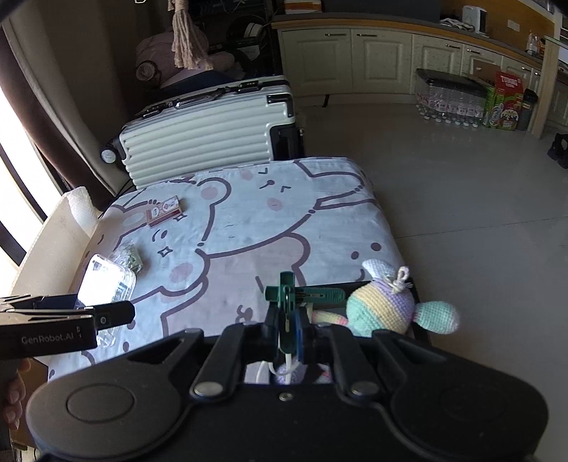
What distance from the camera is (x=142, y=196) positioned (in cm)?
66.3

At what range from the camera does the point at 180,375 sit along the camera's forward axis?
0.06m

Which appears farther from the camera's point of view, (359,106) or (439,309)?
(359,106)

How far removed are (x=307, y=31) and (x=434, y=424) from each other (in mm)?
1445

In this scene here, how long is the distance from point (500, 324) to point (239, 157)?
78.1 cm

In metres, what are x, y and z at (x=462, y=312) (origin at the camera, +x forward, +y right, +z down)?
(0.501, 0.415, 0.183)

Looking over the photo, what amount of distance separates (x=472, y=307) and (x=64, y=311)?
2.335ft

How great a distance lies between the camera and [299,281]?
424mm

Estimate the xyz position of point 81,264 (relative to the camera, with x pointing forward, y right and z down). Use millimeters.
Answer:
(546, -526, 77)

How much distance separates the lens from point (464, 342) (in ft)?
1.49

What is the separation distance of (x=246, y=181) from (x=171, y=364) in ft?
1.94

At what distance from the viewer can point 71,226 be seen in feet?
1.74

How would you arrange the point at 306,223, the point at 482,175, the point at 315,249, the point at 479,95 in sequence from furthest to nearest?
the point at 479,95
the point at 482,175
the point at 306,223
the point at 315,249

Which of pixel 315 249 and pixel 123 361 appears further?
pixel 315 249

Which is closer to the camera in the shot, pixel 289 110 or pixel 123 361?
pixel 123 361

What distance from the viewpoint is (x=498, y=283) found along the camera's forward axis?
0.53 meters

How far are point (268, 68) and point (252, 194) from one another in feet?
3.05

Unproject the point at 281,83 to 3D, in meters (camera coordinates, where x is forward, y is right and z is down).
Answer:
(0.624, -0.007, -0.386)

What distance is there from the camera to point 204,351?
0.08 meters

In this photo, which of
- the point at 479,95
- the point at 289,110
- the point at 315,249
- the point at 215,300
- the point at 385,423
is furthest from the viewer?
the point at 479,95

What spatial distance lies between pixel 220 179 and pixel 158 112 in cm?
26.8

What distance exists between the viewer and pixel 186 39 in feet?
1.33

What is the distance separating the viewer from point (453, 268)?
58.6cm
